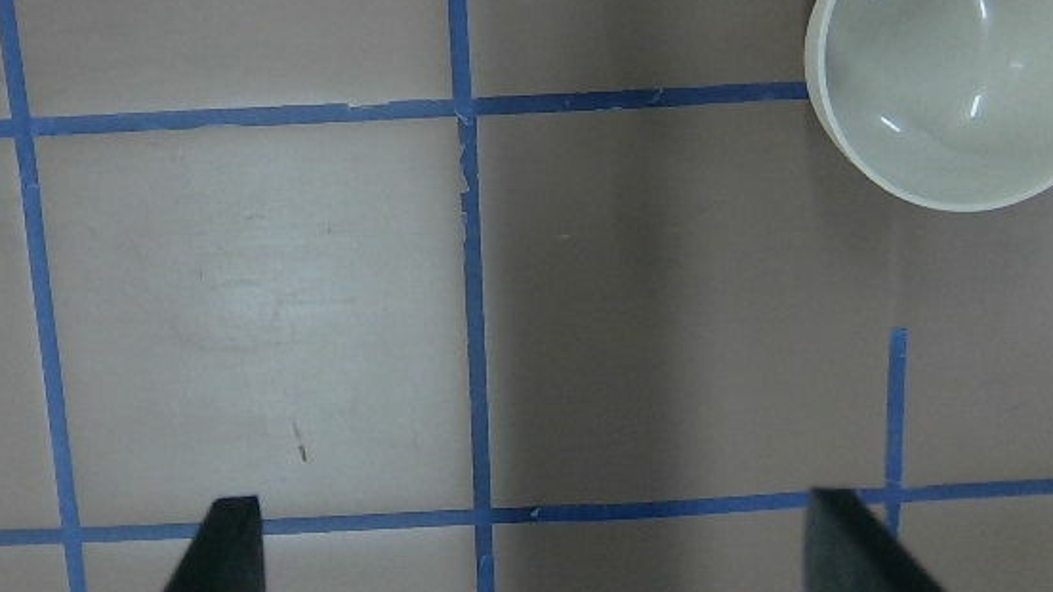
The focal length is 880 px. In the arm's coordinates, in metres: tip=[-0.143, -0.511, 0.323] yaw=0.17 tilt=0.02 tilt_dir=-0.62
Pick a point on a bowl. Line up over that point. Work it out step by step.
Bowl: pixel (935, 35)
Spot straight below the gripper: (476, 220)
Gap right in the picture ≈ 0.244 m
Gap up in the picture ≈ 0.094 m
Picture right, in the arm's axes = (cos(yaw), sin(yaw)) = (cos(0.17), sin(0.17)) = (0.986, 0.169)
Picture up, in the arm's axes = (-sin(yaw), cos(yaw)) = (-0.169, 0.986)
Move = gap right · picture right + gap up · picture up = 0.244 · (0.986, 0.169) + 0.094 · (-0.169, 0.986) = (0.225, 0.134) m
Goal = tip + move = (-0.143, -0.511) + (0.225, 0.134) = (0.082, -0.377) m
Length of the move = √(0.225² + 0.134²) = 0.262 m
Lined up before the move (within 0.02 m)? 0.262 ≥ 0.02, so no
